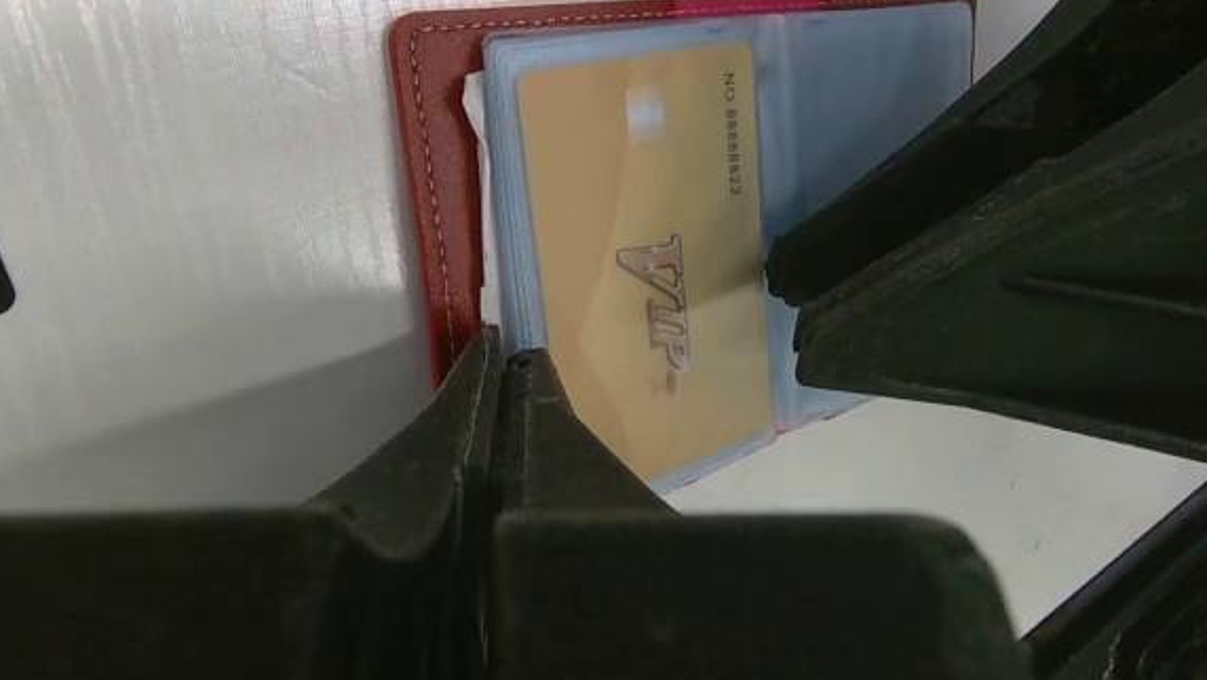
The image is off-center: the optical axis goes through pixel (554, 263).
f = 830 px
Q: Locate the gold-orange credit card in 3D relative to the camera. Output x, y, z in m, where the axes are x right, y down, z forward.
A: 0.016, -0.023, 0.155
